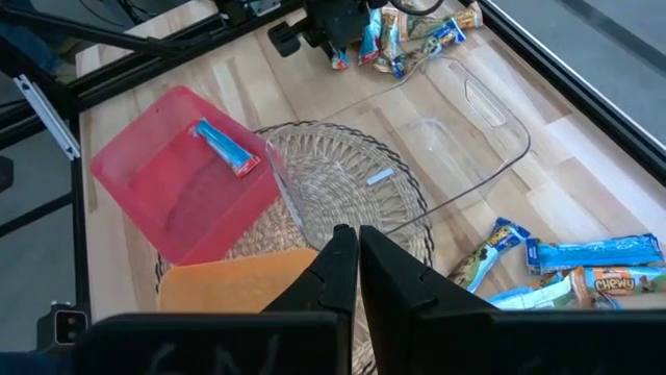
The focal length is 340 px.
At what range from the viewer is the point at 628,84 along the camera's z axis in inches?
54.49

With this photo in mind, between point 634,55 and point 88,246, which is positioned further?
point 634,55

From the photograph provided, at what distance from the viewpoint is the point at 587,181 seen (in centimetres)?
41.1

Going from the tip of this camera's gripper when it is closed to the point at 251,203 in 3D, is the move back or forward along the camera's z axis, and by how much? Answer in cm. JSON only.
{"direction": "forward", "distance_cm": 32.8}

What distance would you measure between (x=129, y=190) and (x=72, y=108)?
0.251 meters

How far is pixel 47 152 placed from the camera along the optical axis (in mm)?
1839

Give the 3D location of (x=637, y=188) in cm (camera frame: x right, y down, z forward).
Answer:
(36.3, 0.3, 39.7)

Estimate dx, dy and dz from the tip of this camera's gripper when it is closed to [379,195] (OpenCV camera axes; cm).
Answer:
(5.4, -0.5, 34.3)

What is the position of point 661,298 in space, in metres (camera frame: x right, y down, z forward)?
(0.338, 0.116, 0.344)

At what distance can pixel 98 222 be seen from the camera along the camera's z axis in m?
0.525

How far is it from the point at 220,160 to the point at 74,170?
0.924 ft

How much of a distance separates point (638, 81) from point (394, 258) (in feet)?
6.110

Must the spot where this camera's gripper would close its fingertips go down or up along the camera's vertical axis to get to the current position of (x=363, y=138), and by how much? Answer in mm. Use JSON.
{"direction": "up", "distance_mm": 88}

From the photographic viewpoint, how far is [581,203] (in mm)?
402

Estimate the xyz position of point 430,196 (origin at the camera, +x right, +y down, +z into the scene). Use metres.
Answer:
(0.130, 0.014, 0.442)

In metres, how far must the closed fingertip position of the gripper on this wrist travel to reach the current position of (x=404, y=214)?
0.336

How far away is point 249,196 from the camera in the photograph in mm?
425

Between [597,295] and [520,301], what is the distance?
7.9 cm

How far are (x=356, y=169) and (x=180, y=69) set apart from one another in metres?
0.421

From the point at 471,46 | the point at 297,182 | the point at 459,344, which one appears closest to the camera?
the point at 459,344

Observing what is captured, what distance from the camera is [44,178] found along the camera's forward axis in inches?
69.00

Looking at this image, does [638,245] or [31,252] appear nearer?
[638,245]

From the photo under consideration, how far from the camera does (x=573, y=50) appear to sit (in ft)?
4.963

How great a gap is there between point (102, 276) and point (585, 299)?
1.992ft

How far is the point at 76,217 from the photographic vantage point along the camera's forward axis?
0.539 metres

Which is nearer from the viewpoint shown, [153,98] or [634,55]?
[153,98]

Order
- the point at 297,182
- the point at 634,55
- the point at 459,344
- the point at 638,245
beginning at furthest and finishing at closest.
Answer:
1. the point at 634,55
2. the point at 297,182
3. the point at 638,245
4. the point at 459,344
